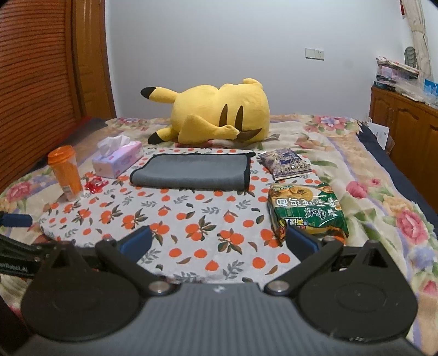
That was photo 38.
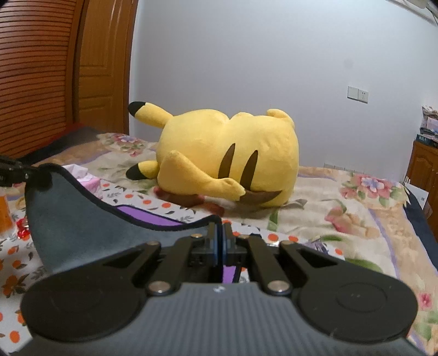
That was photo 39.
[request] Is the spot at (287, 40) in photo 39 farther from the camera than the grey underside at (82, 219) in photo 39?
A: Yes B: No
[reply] A
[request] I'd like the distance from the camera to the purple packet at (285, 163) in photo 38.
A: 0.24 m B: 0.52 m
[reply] B
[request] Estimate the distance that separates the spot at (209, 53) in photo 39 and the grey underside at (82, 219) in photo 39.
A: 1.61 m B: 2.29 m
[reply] A
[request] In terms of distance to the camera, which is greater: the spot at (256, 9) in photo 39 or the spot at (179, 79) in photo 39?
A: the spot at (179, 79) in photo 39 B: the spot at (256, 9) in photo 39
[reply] A
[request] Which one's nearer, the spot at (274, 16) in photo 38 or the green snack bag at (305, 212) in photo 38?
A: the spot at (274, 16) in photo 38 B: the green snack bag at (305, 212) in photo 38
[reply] B
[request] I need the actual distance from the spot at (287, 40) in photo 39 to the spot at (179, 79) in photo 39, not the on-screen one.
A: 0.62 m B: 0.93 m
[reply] B
